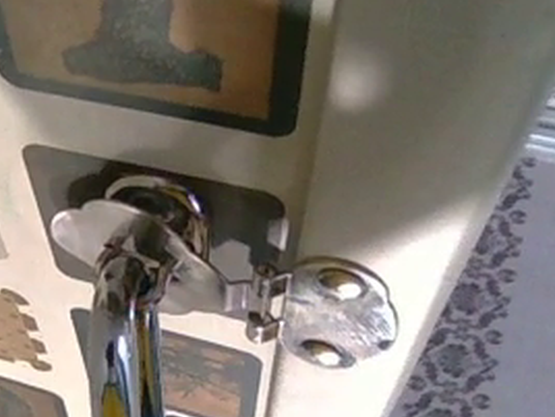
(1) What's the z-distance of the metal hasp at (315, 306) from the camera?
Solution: 9.0 centimeters.
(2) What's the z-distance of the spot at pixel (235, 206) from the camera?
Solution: 8.1 centimeters.
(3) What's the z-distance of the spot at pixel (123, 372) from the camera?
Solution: 7.9 centimeters.
